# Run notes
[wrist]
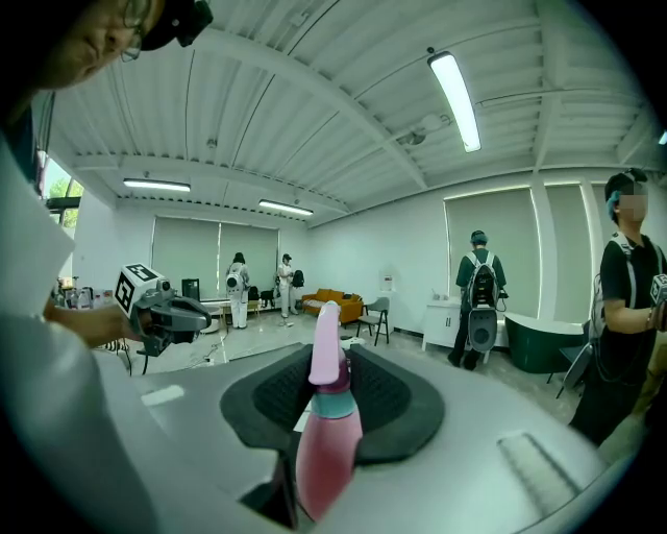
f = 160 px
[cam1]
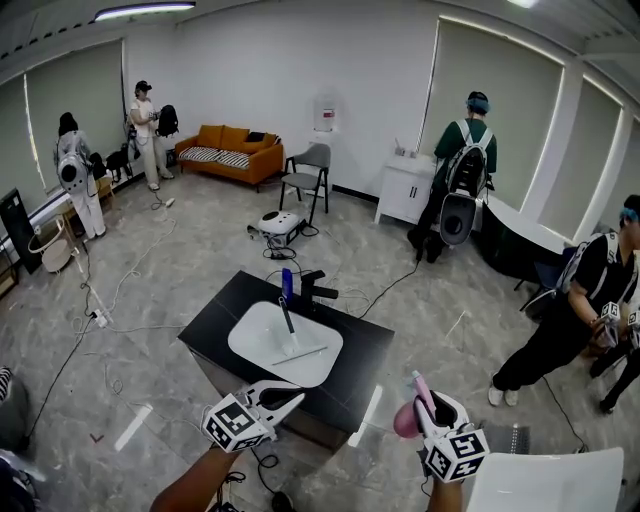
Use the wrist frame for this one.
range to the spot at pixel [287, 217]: 4.9 m
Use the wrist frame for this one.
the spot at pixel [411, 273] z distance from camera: 2.9 m
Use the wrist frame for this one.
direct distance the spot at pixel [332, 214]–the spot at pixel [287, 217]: 1.6 m
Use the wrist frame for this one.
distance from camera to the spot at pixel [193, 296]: 2.8 m
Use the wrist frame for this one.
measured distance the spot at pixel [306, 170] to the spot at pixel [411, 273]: 2.7 m
